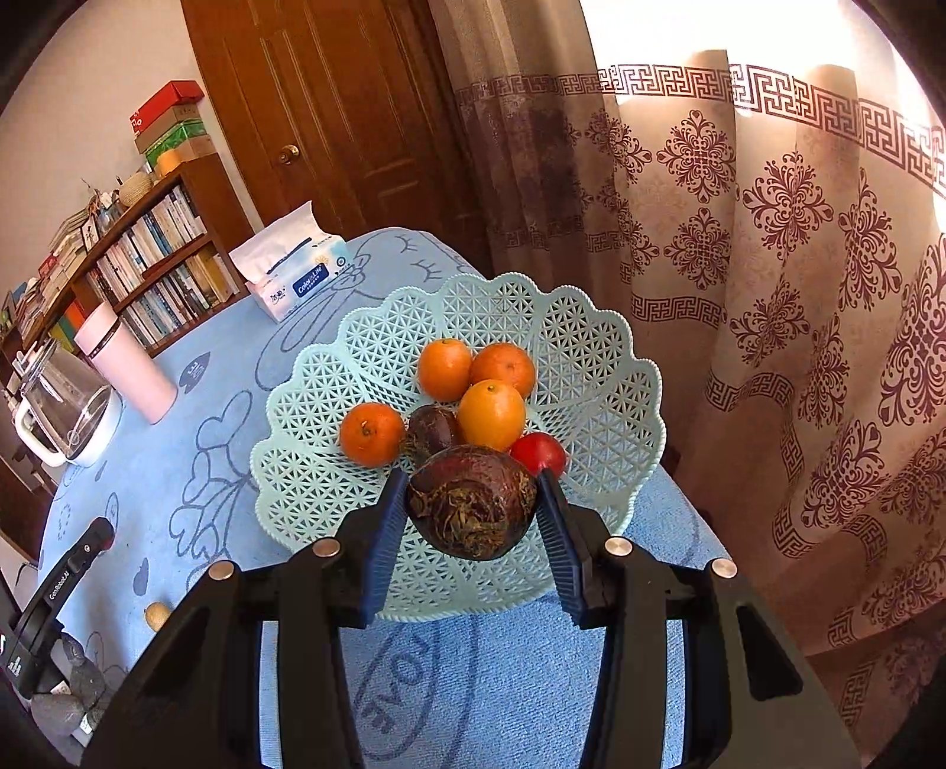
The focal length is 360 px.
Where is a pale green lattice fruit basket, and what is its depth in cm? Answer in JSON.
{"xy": [598, 354], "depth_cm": 20.0}
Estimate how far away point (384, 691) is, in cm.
12.3
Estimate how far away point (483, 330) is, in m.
0.25
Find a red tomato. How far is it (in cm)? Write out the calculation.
Pixel: (538, 452)
Endpoints: (521, 437), (563, 473)
Apparent span = sqrt((563 - 521)^2 + (473 - 437)^2) = 55 px
Actual span ≈ 2.8 cm
Depth = focal length * actual span / apparent span = 360 * 2.8 / 55 = 18.3 cm
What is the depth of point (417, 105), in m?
0.91
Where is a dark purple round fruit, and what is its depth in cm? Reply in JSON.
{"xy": [471, 510], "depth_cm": 10.1}
